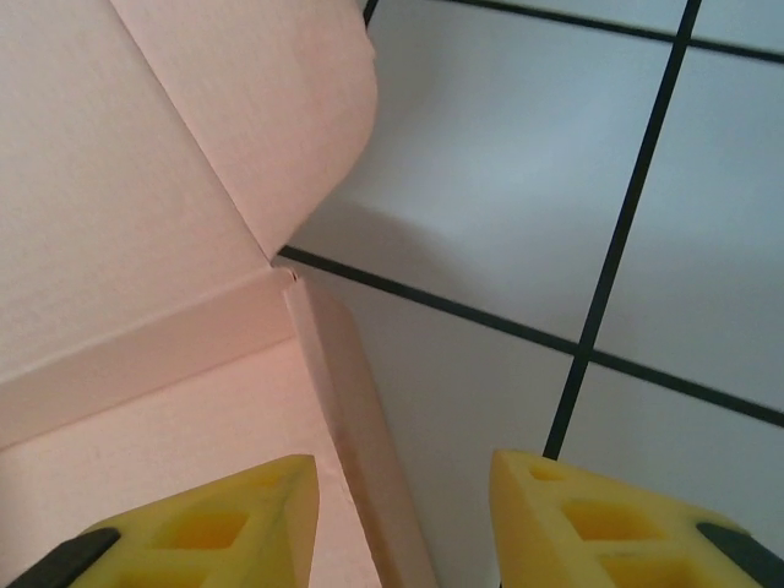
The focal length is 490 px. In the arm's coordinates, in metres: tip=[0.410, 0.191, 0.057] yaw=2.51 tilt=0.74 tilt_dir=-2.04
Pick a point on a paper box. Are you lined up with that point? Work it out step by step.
Paper box: pixel (178, 373)
Where the gripper would land if lowered vertically: (425, 462)
Gap right in the picture ≈ -0.072 m
Gap up in the picture ≈ 0.026 m
Picture right, in the arm's axes = (cos(yaw), sin(yaw)) = (cos(2.51), sin(2.51)) = (-0.807, 0.590)
Picture up, in the arm's axes = (-sin(yaw), cos(yaw)) = (-0.590, -0.807)
Move = gap right * picture right + gap up * picture up = -0.072 * (-0.807, 0.590) + 0.026 * (-0.590, -0.807) = (0.043, -0.063) m
New position = tip + move = (0.410, 0.191) + (0.043, -0.063) = (0.453, 0.128) m
Length of the move = sqrt(0.043^2 + (-0.063)^2) = 0.076 m
Lined up (within 0.02 m)? 0.076 >= 0.02, so no
